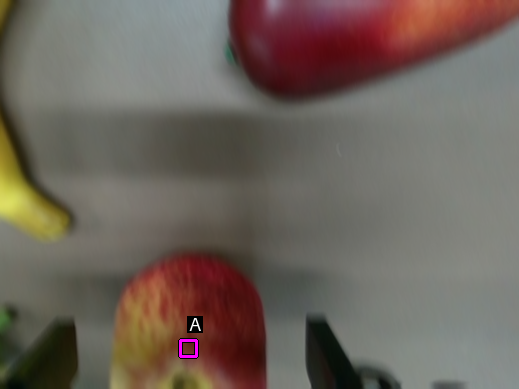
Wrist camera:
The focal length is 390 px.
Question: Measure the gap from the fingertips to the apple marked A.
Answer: Approximately 2.3 centimeters.

